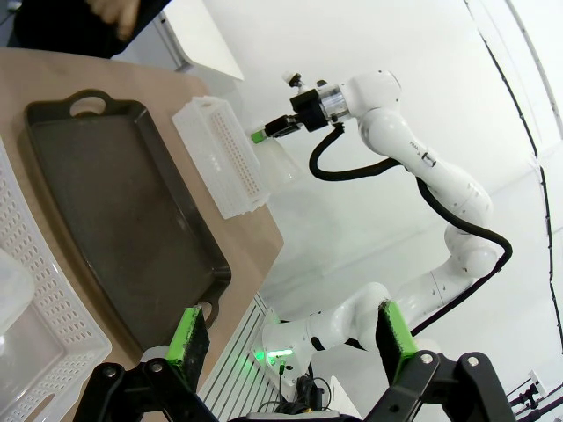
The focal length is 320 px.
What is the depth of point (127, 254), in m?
0.413
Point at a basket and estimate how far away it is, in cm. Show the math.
Location: (233, 176)
Edges: (193, 98), (252, 210)
Span in the image = √((252 - 193)² + (210 - 98)²) = 127 px
True span ≈ 28.5 cm
Depth = focal length × true span / span in the image = 320 × 28.5 / 127 = 71.8 cm
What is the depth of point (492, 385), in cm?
7.4
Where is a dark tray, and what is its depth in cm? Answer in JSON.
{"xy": [143, 239], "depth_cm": 45.5}
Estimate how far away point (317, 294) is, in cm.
182.0
